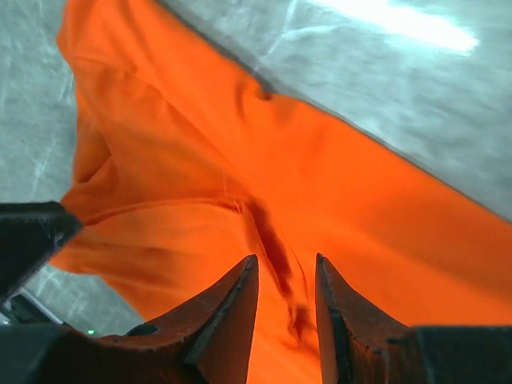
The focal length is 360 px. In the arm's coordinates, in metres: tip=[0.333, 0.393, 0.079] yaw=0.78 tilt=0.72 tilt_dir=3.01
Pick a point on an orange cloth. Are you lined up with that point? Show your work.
Orange cloth: at (203, 170)
Going straight down, the gripper lands at: (337, 225)
Offset right in the image ~ -0.084 m
Offset up in the image ~ 0.024 m
Image right, in the arm's axes = (cos(yaw), sin(yaw)) = (cos(0.78), sin(0.78)) = (0.711, 0.703)
Image up, in the arm's axes = (-sin(yaw), cos(yaw)) = (-0.703, 0.711)
Move = offset right * image right + offset up * image up = -0.084 * (0.711, 0.703) + 0.024 * (-0.703, 0.711) = (-0.077, -0.042) m
Target = tip + move = (0.333, 0.393) + (-0.077, -0.042) = (0.256, 0.351) m
Distance to move = sqrt((-0.077)**2 + (-0.042)**2) = 0.088 m
Lined up (within 0.02 m)? 0.088 >= 0.02, so no
